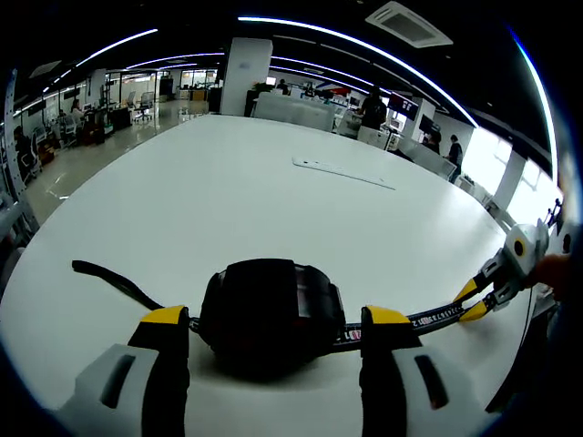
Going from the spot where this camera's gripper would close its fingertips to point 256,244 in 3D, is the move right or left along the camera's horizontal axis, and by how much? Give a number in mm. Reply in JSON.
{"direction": "left", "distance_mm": 35}

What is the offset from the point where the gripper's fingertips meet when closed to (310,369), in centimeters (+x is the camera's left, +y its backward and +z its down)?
(-1.8, -0.4, 6.1)

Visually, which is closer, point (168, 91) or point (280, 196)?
point (280, 196)

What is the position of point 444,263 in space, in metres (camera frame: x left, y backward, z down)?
(-0.294, -0.255, 0.078)

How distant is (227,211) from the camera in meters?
0.255

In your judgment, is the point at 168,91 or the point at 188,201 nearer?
the point at 188,201

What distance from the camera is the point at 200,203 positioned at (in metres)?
0.257

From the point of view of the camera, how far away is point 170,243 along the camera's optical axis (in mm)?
191

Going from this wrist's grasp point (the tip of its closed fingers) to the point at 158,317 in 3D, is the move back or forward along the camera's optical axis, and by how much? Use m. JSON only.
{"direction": "back", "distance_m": 0.047}

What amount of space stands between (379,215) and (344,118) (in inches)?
119.79

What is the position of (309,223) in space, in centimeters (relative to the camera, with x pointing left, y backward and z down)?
(-3.5, -26.9, 0.4)

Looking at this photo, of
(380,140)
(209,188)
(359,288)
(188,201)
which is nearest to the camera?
(359,288)

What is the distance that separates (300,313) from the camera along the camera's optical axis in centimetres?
7.9

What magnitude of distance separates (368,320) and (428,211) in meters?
0.489

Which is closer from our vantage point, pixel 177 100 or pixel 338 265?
pixel 338 265

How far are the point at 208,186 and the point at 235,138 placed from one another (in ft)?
1.002

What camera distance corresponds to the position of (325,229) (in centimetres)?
26.4

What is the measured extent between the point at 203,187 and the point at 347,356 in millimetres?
302

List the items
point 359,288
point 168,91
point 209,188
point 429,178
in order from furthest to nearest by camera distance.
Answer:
point 168,91, point 429,178, point 209,188, point 359,288

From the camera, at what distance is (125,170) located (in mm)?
294

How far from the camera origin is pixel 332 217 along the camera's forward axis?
0.294 metres

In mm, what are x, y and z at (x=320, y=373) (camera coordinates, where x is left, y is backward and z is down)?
(-29, -117, 123)

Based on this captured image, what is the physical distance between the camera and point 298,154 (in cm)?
50.9

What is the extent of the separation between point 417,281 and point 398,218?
164 mm

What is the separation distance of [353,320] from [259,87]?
3.820 meters

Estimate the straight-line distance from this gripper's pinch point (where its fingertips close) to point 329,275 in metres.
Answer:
0.099

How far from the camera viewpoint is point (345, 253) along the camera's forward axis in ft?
0.770
